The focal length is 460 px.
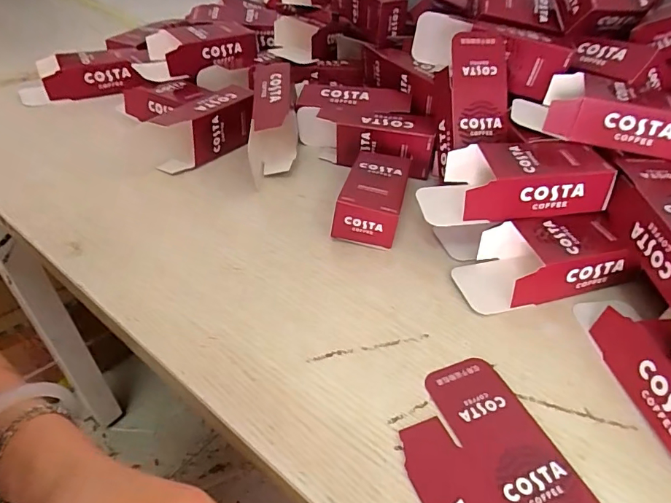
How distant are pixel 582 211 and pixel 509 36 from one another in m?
0.199

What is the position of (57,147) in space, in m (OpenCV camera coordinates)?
(-0.309, -0.116, 0.528)

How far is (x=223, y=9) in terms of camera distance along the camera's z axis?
0.711 m

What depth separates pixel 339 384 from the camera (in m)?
0.314

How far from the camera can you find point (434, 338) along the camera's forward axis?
1.133ft

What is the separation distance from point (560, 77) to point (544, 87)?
24 mm

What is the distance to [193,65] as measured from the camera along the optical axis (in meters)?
0.618

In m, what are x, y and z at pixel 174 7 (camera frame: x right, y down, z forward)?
(-0.371, -0.565, 1.084)

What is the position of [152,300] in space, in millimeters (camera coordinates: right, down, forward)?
(-142, 38, 365)

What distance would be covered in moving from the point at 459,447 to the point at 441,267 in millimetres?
166

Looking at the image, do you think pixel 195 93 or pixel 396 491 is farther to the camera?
pixel 195 93

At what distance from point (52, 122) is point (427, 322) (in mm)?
525

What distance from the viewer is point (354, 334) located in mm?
344

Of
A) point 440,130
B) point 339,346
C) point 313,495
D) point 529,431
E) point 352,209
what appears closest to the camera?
point 313,495

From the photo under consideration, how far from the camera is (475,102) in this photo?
456 millimetres

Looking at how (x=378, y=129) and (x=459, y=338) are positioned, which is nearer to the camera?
(x=459, y=338)

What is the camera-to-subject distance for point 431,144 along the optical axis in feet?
1.608

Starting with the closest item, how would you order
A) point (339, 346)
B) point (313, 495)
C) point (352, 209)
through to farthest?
point (313, 495)
point (339, 346)
point (352, 209)

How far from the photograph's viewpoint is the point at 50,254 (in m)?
0.401

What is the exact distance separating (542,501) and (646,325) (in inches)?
5.69

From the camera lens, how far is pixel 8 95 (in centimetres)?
62.8

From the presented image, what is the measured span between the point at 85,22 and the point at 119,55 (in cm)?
47.6

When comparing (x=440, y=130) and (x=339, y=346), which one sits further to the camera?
(x=440, y=130)
